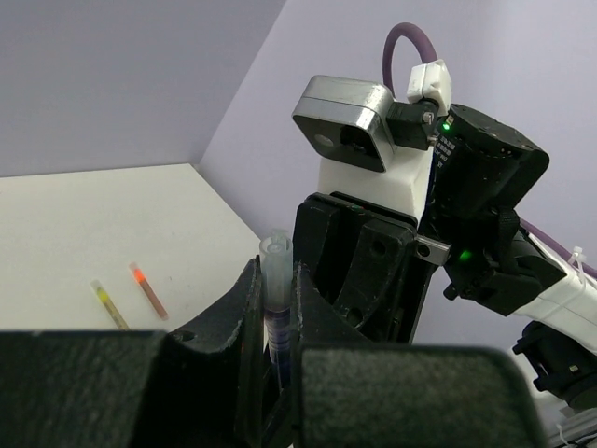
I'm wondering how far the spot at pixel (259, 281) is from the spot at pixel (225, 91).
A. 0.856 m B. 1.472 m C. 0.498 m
A

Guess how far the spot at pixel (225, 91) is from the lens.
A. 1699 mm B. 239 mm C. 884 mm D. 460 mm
C

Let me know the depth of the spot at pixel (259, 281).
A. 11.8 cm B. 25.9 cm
A

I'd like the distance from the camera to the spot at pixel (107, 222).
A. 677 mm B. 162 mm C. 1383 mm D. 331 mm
A

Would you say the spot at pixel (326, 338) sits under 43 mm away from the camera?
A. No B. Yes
A

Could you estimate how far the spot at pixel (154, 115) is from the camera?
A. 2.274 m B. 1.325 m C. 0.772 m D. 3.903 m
C

